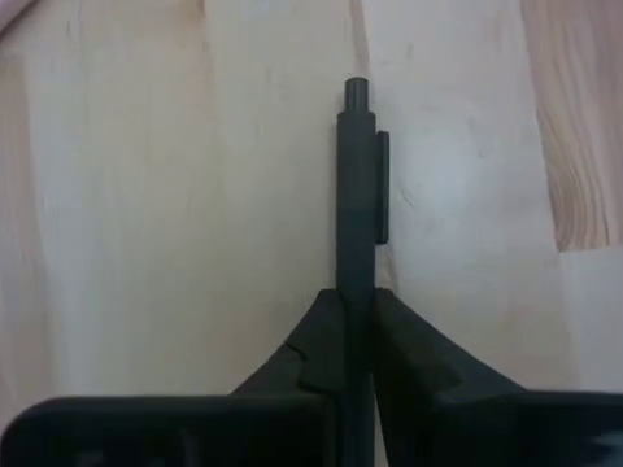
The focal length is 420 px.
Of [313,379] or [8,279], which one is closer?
[313,379]

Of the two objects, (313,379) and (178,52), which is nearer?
(313,379)

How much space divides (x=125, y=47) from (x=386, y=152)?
6.5 cm

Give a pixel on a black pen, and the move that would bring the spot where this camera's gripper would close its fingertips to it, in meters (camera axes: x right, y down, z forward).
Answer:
[357, 195], offset (0.000, -0.028, -0.014)

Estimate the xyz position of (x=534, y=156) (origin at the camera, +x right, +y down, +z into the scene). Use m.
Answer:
(0.052, -0.018, 0.098)

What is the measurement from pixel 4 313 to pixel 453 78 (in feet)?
0.386

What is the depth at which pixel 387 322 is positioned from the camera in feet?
0.270

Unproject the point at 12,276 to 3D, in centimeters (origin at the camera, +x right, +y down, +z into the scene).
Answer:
(-6.9, 1.0, 9.7)

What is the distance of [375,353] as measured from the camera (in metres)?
0.083

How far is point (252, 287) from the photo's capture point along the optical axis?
0.312 ft

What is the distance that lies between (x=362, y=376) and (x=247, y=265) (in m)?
0.036

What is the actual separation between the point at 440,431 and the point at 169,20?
0.327 feet

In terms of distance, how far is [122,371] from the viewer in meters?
0.095

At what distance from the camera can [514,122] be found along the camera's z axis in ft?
0.321

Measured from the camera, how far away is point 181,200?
3.81 inches

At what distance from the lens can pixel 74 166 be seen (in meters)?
0.097

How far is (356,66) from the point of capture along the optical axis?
0.097 m
